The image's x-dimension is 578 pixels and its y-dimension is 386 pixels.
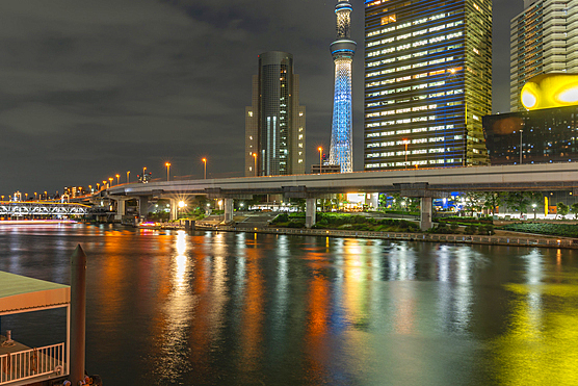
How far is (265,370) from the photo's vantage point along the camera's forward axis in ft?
69.0

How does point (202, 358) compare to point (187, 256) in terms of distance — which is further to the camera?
point (187, 256)

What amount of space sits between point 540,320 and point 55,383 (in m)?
24.9

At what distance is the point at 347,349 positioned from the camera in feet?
79.6

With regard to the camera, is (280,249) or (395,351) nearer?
(395,351)

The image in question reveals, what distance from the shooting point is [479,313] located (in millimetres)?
31831

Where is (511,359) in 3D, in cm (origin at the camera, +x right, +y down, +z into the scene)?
(915, 687, 2302)

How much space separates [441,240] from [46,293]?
2862 inches

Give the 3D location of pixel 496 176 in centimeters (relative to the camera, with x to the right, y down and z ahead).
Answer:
(2971, -246, 7884)

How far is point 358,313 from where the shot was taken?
31474 mm

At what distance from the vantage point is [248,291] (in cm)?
3831

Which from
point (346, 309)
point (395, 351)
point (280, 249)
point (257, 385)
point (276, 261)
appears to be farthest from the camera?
point (280, 249)

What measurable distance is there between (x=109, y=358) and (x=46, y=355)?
18.4ft

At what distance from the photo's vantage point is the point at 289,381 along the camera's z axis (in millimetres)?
19986

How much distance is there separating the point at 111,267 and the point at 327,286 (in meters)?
22.2

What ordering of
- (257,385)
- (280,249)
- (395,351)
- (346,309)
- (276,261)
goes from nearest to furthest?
(257,385) < (395,351) < (346,309) < (276,261) < (280,249)

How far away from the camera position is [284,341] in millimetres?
25270

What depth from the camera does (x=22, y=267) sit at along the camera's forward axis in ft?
162

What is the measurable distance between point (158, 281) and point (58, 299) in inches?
1075

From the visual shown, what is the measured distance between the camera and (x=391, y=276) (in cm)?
4635

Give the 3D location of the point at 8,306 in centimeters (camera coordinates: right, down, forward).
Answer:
(-806, 326, 1487)

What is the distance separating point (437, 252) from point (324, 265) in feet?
63.9

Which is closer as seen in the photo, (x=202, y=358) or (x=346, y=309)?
(x=202, y=358)
